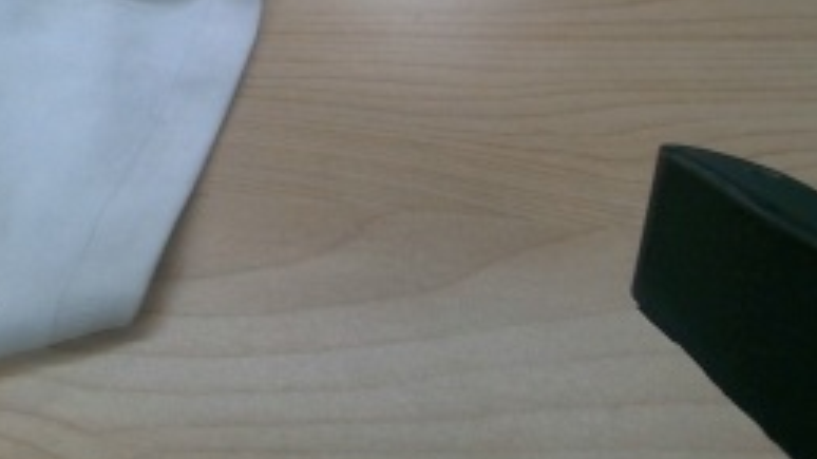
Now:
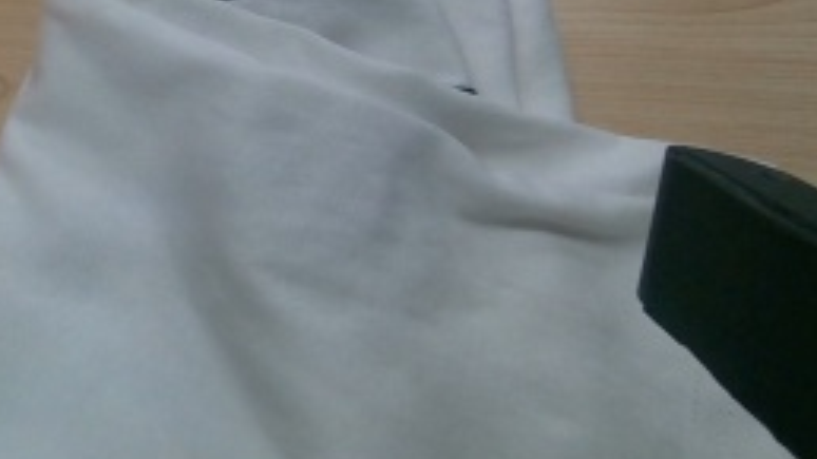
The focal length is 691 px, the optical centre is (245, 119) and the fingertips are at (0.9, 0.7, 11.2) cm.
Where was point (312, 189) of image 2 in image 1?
out of view
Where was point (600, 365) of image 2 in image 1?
[119, 58]
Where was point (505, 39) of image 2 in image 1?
out of view
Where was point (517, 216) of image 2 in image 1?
out of view
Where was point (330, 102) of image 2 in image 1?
out of view
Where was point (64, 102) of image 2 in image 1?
out of view
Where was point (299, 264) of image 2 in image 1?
out of view
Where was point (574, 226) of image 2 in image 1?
out of view
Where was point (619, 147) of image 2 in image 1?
out of view
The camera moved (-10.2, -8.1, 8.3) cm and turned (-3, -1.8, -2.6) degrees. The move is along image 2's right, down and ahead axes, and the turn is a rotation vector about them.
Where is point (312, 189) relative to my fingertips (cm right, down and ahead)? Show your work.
Match in image 1: out of view, so can't triangulate
Estimated depth ~ 13.6 cm
Right of the camera = (x - centre x) * depth / focal length = (312 - 245) * 13.6 / 691 = 1.3 cm
Down from the camera = (y - centre y) * depth / focal length = (189 - 119) * 13.6 / 691 = 1.4 cm
From the fingertips = (right, down, depth) - fingertips = (1.3, 1.4, 13.6) - (0.9, 0.7, 11.2) = (0.4, 0.7, 2.4) cm
Would the fingertips close on that exact spot? no
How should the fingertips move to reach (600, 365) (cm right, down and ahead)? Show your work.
Match in image 1: (119, 58)
Lens distortion: small
With the camera's turn undone = (119, 58) rotated by (3, 1.8, 2.6) degrees = (144, 17)
Parallax in x = 144 - 600 = -456 px
Pixels from centre = 144 - 245 = -101 px
Depth = (focal length * move right - pixels from centre * move ahead) / parallax = (691 * (-10.2) - (-101) * 8.3) / (-456) = (-7048.2 - (-838.3)) / (-456) = -6209.9 / (-456) = 13.6 cm
Right of the camera = (x - centre x) * depth / focal length = (600 - 245) * 13.6 / 691 = 7.0 cm
Down from the camera = (y - centre y) * depth / focal length = (365 - 119) * 13.6 / 691 = 4.8 cm
From the fingertips = (right, down, depth) - fingertips = (7.0, 4.8, 13.6) - (0.9, 0.7, 11.2) = (6.1, 4.1, 2.4) cm
Would the fingertips close on that exact spot? no
